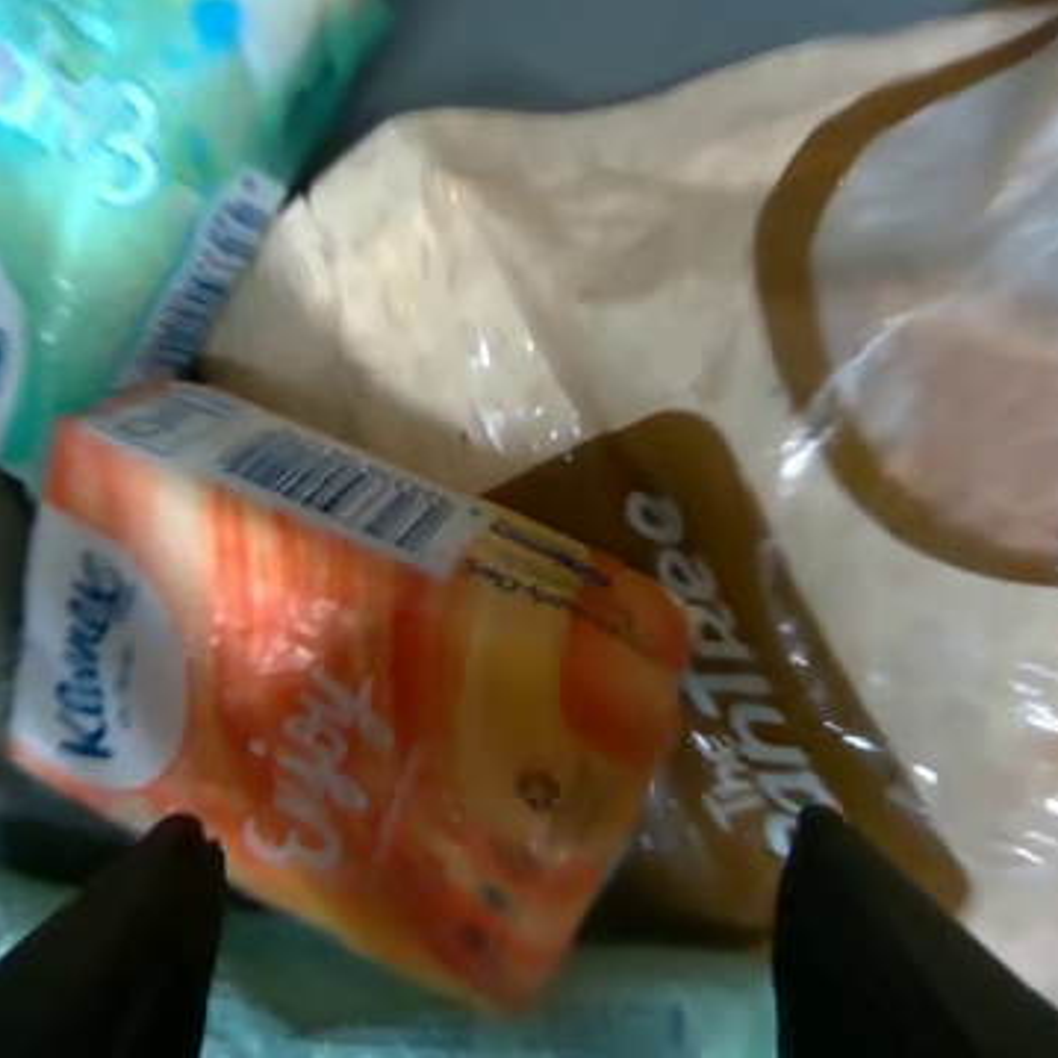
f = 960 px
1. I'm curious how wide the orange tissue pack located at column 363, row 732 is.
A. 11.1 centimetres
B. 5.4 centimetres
B
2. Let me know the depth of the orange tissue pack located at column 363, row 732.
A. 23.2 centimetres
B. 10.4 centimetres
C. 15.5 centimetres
B
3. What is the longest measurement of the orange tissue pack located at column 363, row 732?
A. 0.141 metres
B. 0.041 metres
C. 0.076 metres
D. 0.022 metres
C
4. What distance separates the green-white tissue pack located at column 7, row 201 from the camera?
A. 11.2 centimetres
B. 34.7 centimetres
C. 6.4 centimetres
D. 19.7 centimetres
A
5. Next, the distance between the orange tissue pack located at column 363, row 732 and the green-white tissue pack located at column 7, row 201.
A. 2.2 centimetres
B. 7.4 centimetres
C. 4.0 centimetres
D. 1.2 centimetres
B
